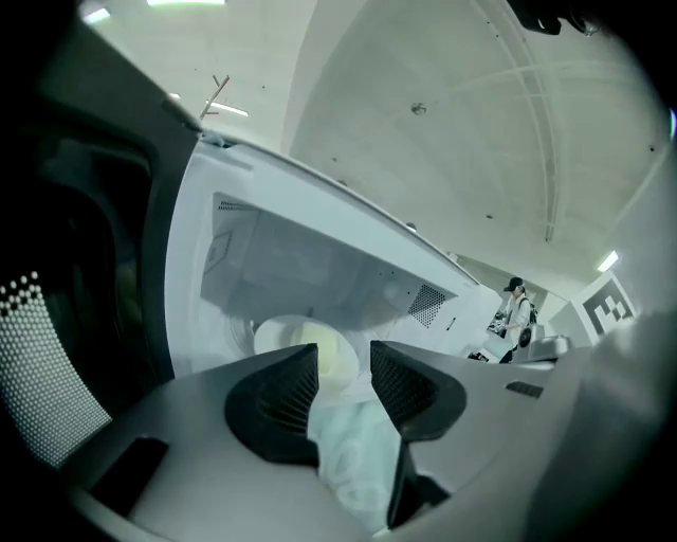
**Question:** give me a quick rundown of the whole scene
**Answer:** A gripper with two black ridged fingers is in front of an open white microwave, with a pale plate or dish holding something pale yellow inside. A pale greenish, cloth-like item is between and below the fingers. Behind it is a bright room with a white ceiling and a person in a dark cap off to the right.

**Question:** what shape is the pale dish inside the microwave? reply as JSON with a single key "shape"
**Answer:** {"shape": "round"}

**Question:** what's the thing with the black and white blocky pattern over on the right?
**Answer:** A square fiducial-style marker

**Question:** Camera-to-open microwave at <316, 265> range? Tell me briefly.
**Answer:** 40.1 cm from the camera.

**Question:** Checking: how far is pixel <357, 325> from my camera right now? Tell me briefly.
**Answer:** About 36.1 cm.

**Question:** how about pixel <367, 147>, is it farther than 100 cm from the camera
Write 1 for yes and 0 for no.
**Answer:** 1

